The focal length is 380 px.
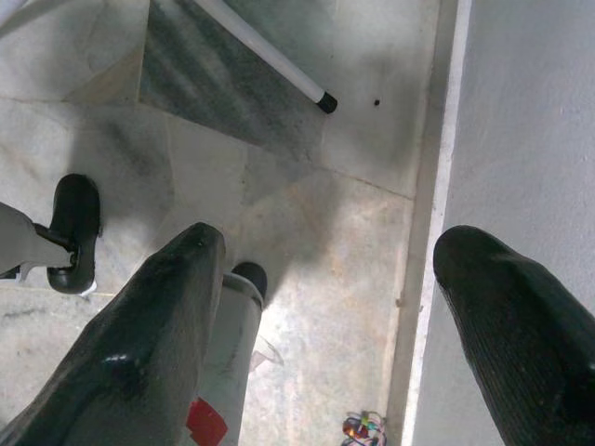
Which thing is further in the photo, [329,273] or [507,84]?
[329,273]

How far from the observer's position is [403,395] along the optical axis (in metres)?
0.561

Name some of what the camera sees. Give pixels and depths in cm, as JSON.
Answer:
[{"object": "marble floor", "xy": [353, 233], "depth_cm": 64.5}]

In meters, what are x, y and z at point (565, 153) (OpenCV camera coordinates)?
(0.223, -0.052, 0.312)

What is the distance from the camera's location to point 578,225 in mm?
288

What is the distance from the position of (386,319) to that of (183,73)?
537mm

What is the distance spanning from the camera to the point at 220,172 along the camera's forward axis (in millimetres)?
634

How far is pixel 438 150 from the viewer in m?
0.571

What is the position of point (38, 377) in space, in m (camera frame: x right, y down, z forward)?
(-0.419, 0.263, 0.608)

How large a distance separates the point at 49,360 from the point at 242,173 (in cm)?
43.6

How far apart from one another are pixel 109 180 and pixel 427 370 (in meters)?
0.575

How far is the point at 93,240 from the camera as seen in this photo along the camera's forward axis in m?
0.591

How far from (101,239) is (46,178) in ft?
0.430

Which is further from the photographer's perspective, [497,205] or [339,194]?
[339,194]

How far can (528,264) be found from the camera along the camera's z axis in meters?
0.074

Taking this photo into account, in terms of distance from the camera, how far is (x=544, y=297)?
0.214ft

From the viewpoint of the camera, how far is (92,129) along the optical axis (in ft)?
2.049

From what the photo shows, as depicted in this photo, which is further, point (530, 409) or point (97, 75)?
point (97, 75)
